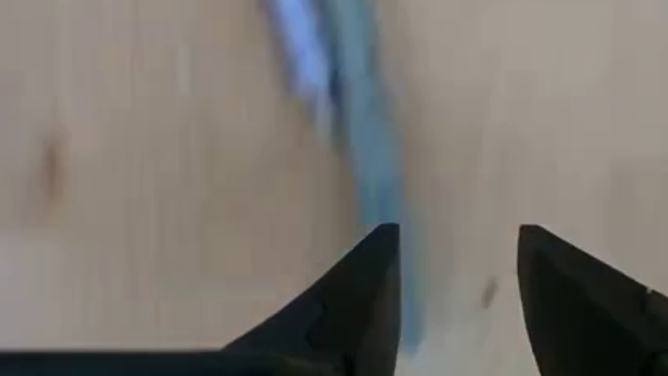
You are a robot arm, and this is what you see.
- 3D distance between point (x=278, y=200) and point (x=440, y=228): 49 mm
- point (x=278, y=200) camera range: 157 mm
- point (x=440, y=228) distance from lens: 155 mm
